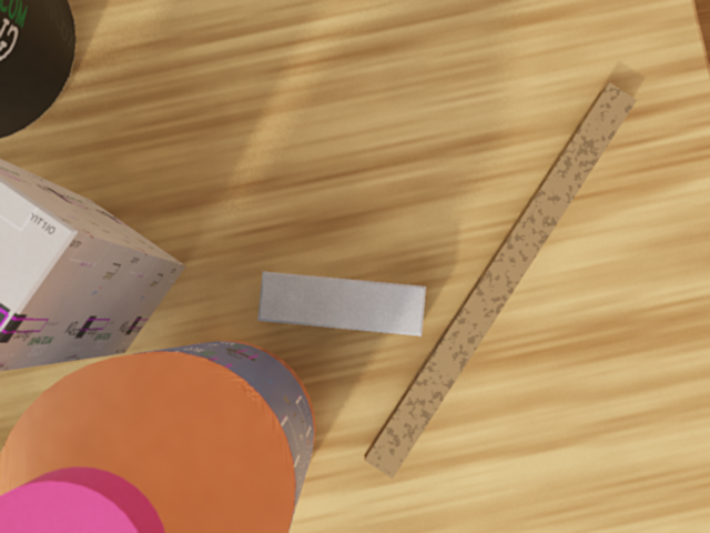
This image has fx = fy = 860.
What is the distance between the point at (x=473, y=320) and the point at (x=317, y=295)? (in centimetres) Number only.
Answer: 5.6
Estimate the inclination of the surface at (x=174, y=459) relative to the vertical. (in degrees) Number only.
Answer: 27
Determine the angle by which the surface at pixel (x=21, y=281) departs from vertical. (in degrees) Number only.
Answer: 90
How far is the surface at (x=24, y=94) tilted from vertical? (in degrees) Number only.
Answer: 0
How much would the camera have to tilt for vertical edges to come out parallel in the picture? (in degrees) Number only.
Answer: 86
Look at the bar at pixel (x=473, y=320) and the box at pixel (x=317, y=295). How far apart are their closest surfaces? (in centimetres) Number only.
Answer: 0.8
